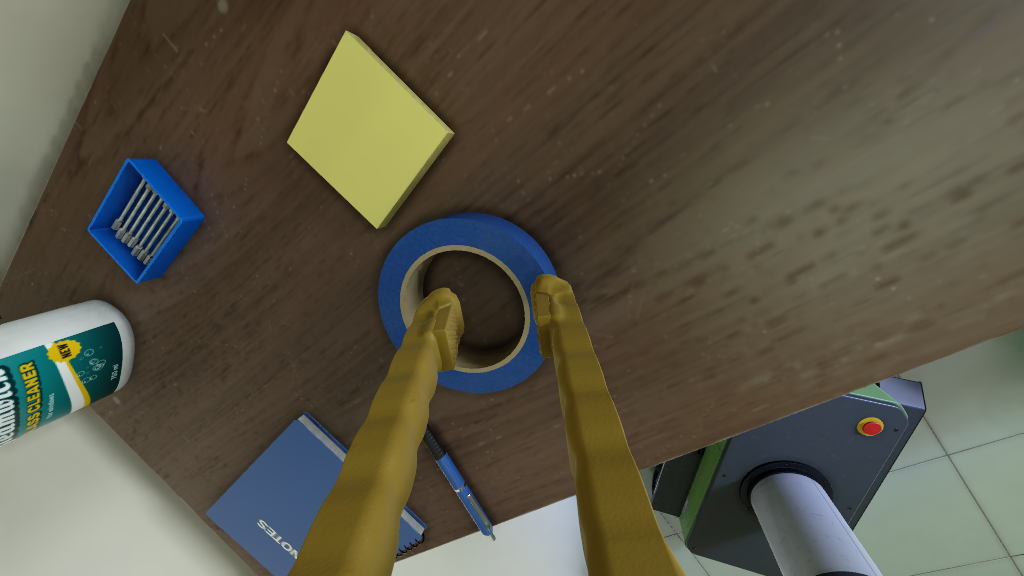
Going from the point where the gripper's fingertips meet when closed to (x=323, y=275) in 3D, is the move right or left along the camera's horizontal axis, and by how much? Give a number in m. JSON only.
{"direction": "left", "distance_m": 0.129}

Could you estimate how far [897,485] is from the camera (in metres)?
1.074

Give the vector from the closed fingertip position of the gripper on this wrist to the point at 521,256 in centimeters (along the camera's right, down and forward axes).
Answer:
(1.2, -2.7, 2.5)

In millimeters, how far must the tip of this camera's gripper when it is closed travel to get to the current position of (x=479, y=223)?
52

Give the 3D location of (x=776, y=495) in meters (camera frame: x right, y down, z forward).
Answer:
(0.602, 0.472, 0.831)

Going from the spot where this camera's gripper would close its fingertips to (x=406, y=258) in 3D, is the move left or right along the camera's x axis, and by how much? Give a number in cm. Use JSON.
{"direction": "left", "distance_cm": 5.5}

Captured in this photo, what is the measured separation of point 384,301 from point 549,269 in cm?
10.5

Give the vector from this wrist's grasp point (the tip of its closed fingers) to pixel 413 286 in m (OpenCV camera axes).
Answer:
(-0.056, -0.011, 0.059)

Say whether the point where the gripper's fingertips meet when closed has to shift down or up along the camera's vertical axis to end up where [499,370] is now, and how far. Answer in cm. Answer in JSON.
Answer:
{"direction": "down", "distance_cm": 4.1}

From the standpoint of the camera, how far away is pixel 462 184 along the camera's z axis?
0.718 feet

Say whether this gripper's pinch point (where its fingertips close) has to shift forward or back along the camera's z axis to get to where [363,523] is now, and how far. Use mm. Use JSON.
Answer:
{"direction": "back", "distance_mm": 107}

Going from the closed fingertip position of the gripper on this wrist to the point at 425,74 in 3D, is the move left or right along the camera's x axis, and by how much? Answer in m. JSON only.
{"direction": "left", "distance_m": 0.041}

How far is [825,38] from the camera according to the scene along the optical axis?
16.0 cm

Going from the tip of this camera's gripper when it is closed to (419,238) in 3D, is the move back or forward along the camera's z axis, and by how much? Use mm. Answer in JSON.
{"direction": "forward", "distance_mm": 36}

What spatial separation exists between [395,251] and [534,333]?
0.095 meters

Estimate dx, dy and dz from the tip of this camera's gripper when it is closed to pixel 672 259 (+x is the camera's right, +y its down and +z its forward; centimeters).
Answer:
(9.7, -2.6, 3.1)

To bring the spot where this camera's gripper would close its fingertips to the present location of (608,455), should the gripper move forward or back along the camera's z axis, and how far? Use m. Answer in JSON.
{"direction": "back", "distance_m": 0.100}

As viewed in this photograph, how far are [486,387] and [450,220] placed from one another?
0.349 ft

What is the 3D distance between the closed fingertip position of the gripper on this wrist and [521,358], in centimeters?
5.8

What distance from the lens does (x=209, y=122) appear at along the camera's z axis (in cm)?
24.5
